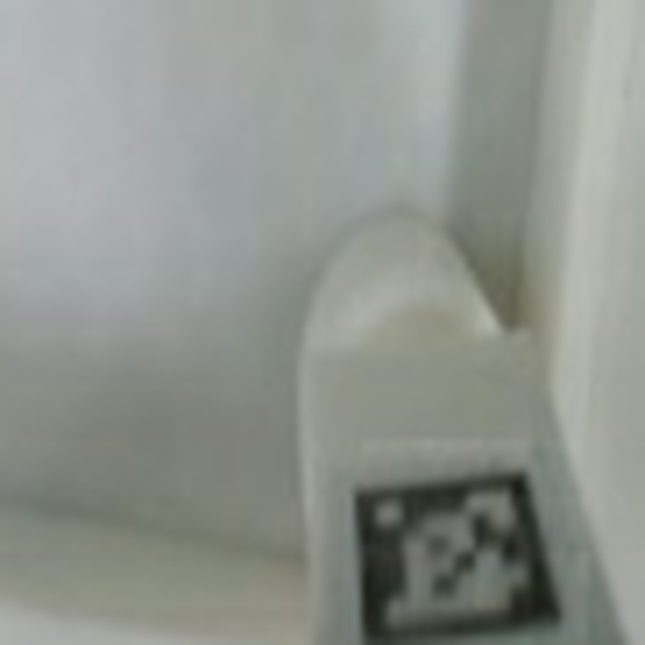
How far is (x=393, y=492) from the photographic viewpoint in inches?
4.99

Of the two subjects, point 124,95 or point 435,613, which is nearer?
point 435,613

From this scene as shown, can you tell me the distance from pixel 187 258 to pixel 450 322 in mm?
47

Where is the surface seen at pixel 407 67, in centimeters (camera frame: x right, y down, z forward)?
(1.4, -2.3, 18.0)

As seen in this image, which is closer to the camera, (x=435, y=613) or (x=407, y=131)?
(x=435, y=613)

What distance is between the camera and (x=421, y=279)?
160mm

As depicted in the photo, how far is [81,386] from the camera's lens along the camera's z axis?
183 mm

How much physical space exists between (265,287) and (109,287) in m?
0.02

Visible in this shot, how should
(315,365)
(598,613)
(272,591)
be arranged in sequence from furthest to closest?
1. (272,591)
2. (315,365)
3. (598,613)

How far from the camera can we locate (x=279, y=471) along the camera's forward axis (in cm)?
18.6

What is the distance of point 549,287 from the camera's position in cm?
16.6

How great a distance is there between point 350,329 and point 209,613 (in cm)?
3.3

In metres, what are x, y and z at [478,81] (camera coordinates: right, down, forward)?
(0.025, -0.022, 0.181)

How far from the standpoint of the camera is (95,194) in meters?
0.18

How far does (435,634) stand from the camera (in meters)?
0.11

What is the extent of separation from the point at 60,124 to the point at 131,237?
0.047 ft

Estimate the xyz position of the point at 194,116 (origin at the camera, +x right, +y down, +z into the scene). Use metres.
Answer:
(-0.020, -0.018, 0.179)

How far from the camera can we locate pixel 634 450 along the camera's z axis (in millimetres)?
164

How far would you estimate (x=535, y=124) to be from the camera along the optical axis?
0.596 ft

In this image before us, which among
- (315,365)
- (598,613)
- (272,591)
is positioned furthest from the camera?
(272,591)

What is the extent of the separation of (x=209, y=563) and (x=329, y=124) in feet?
0.14

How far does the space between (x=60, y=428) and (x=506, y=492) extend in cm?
8.5
